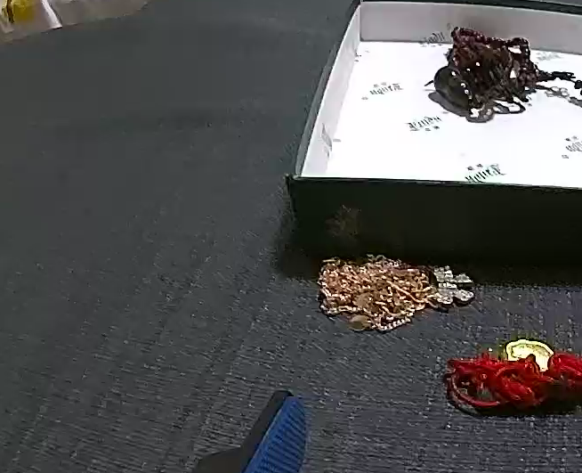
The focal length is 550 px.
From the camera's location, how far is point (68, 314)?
0.195 metres

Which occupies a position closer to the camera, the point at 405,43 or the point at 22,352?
the point at 22,352

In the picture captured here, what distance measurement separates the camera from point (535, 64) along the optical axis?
28.5 centimetres

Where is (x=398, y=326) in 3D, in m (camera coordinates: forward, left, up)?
(0.172, -0.034, -0.029)

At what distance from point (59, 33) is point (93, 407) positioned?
1.296 ft

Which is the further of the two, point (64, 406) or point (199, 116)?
point (199, 116)

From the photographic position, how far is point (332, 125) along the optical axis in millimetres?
252

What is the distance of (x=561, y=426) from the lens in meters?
0.135

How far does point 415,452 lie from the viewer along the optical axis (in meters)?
0.139

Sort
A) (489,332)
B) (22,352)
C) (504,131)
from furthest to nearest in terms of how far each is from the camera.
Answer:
(504,131) > (22,352) > (489,332)

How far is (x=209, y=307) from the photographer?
18.9 centimetres

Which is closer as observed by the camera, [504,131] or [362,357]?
[362,357]

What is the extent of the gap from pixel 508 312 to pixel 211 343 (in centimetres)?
9.9

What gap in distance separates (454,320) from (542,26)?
24.1cm

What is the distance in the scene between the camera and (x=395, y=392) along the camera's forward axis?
6.07 inches

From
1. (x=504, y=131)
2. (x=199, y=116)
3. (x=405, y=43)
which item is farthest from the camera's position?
(x=405, y=43)

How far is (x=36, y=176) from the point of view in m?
0.271

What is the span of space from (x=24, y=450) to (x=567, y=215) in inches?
7.67

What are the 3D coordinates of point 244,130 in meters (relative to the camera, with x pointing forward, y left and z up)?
(0.273, 0.025, 0.052)

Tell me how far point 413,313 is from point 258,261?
61 mm

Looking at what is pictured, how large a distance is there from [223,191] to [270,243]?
42mm

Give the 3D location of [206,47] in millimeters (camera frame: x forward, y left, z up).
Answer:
(361, 63, 127)

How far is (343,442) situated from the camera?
14.5 cm
